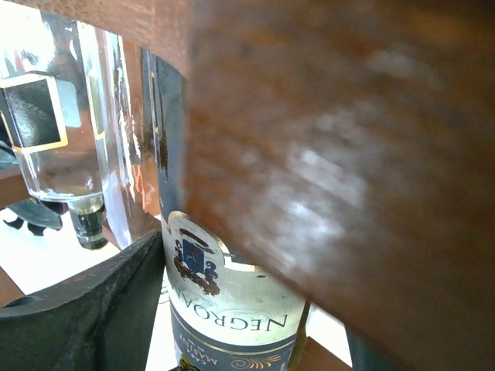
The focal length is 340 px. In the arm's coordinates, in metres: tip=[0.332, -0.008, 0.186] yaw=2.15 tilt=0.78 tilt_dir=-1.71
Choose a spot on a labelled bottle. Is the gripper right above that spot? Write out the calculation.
Labelled bottle: pixel (235, 309)
Spot straight below the gripper: (252, 233)
Offset right in the picture ≈ 0.019 m (measured in the arm's xy plane; from this camera angle, the point appears left of the landing spot)
Offset up in the picture ≈ -0.008 m
Picture right, in the arm's axes = (cos(yaw), sin(yaw)) = (cos(2.15), sin(2.15)) = (-0.547, 0.837)
Picture up, in the arm's axes = (-sin(yaw), cos(yaw)) = (-0.837, -0.547)
Move = offset right * picture right + offset up * picture up = 0.019 * (-0.547, 0.837) + (-0.008) * (-0.837, -0.547) = (-0.004, 0.020) m
Goal = tip + move = (0.332, -0.008) + (-0.004, 0.020) = (0.328, 0.012) m
Length of the move = sqrt((-0.004)^2 + 0.020^2) = 0.02040 m
Lined up (within 0.02 m)? 0.02040 >= 0.02, so no
